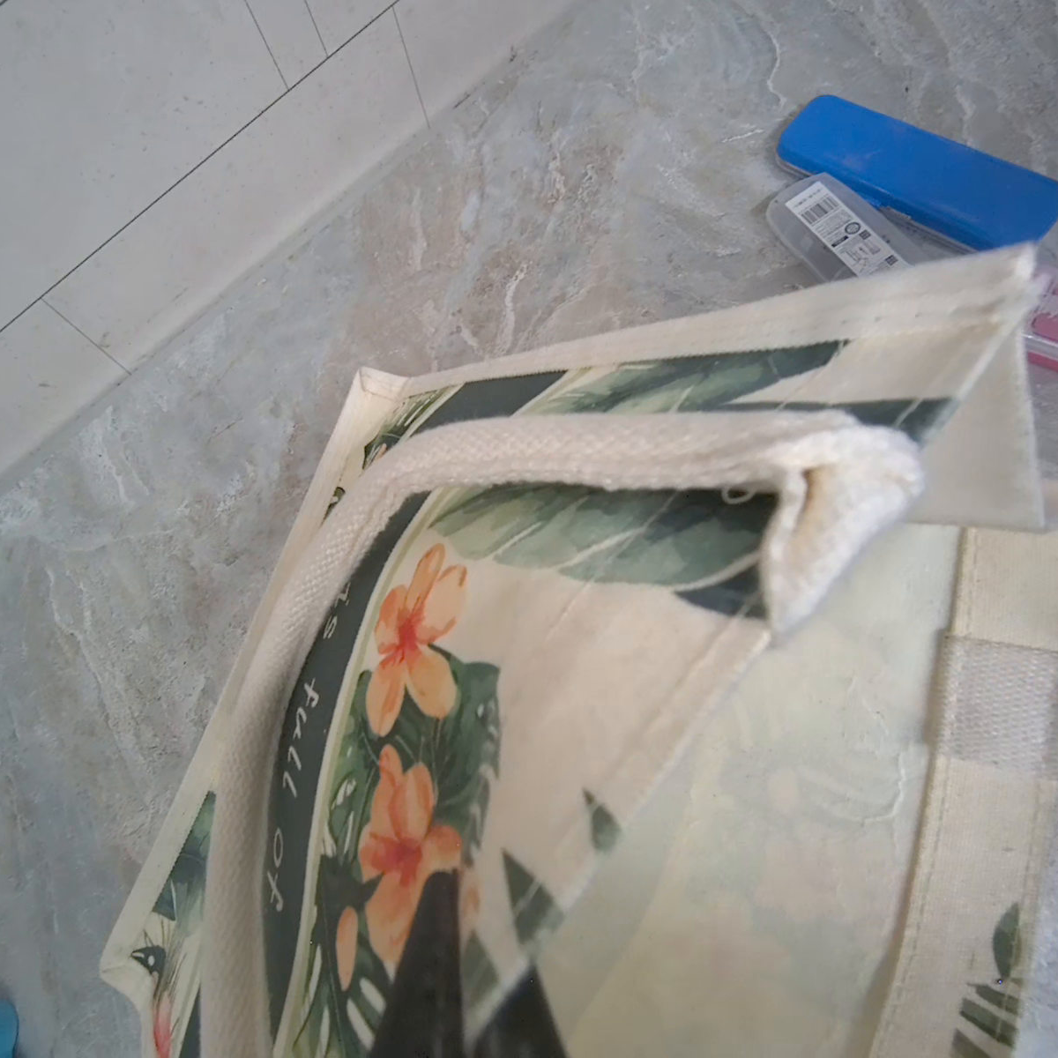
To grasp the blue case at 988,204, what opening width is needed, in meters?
0.052 meters

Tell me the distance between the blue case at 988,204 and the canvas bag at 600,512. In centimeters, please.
41.2 centimeters

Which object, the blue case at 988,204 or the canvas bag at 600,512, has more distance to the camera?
the blue case

